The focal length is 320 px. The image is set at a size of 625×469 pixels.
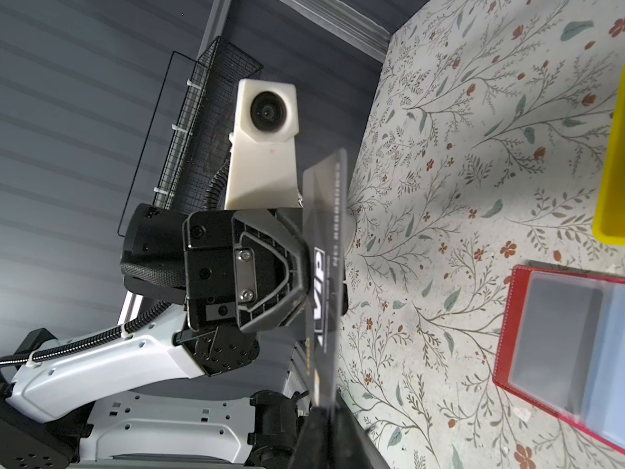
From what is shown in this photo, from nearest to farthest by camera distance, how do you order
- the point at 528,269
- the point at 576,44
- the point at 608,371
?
the point at 608,371, the point at 528,269, the point at 576,44

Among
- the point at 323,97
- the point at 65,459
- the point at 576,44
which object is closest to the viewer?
the point at 576,44

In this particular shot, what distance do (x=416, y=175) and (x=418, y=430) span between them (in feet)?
1.080

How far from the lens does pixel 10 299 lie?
2.051 feet

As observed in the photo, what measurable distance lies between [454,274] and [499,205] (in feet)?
0.281

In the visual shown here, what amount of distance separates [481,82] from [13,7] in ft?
2.595

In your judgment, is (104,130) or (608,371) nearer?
(608,371)

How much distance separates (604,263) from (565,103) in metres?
0.152

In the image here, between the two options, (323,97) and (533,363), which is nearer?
(533,363)

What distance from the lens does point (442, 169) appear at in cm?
43.6

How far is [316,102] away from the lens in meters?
0.776

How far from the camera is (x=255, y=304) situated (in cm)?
17.2

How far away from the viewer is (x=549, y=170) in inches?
11.26

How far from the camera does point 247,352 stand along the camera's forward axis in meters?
0.275

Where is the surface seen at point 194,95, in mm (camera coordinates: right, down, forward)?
(-238, -263, 678)

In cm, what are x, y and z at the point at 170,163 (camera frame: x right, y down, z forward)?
(-28.7, -13.4, 67.7)

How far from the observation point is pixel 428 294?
1.291ft

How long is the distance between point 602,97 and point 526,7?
0.180 meters

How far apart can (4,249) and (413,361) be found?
0.732m

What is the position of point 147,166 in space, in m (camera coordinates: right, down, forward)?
(-0.330, -0.126, 0.675)

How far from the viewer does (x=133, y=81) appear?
2.169ft

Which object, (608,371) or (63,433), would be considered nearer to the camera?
(608,371)

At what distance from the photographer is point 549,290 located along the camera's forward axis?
0.824ft
